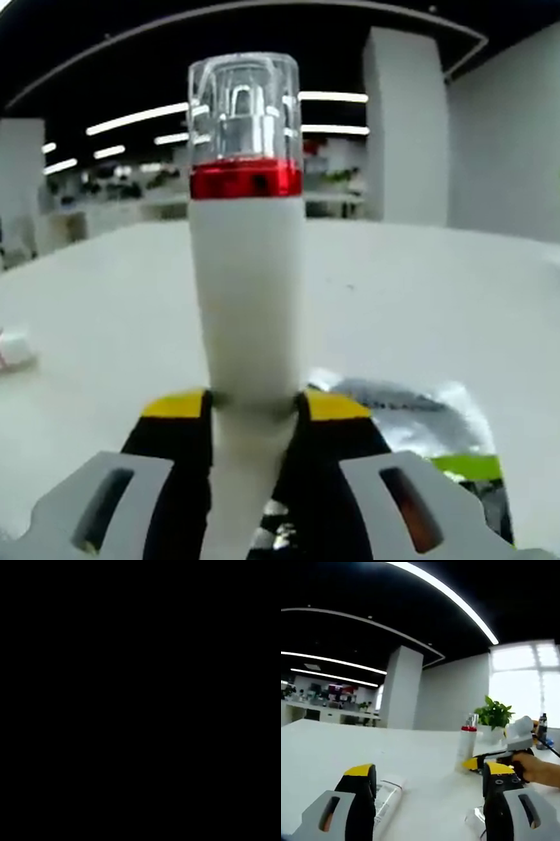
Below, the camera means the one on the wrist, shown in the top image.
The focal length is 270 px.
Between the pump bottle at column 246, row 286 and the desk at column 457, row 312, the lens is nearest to the pump bottle.
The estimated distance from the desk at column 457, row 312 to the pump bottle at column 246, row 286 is 27 centimeters.
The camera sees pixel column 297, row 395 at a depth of 11 centimeters.
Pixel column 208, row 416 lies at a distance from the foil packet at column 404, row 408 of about 11 centimeters.
